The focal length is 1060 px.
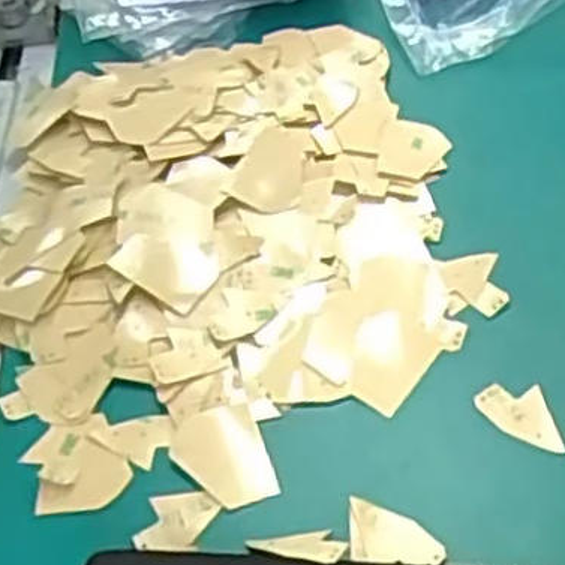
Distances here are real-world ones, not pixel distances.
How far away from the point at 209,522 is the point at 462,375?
0.260 feet

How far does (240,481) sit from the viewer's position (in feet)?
0.924

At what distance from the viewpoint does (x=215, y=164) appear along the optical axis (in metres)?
0.347

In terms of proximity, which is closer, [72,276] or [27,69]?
[72,276]

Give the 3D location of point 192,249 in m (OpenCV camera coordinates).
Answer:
(-0.027, -0.010, 0.325)

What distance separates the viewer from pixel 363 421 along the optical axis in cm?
29.1

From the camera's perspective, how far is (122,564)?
26.1 cm

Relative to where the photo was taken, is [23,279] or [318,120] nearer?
[23,279]

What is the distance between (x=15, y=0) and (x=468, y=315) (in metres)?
0.231

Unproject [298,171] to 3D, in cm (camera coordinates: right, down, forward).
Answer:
(0.5, -3.6, 34.5)

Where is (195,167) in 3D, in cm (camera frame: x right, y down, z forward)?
(-2.8, -3.8, 34.7)

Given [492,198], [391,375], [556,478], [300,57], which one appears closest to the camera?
[556,478]

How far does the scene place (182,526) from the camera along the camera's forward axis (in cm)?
27.6

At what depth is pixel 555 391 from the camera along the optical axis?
0.951 feet

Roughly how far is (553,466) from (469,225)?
8.8 cm

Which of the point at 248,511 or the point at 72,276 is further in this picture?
the point at 72,276

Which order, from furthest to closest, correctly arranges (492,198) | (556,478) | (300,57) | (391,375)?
(300,57)
(492,198)
(391,375)
(556,478)

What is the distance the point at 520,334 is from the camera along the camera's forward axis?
11.94 inches

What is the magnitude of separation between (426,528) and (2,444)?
0.386ft

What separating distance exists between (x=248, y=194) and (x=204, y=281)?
3.6cm

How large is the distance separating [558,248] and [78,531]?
0.527ft

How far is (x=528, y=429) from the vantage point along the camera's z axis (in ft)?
0.929

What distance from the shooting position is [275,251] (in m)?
0.326
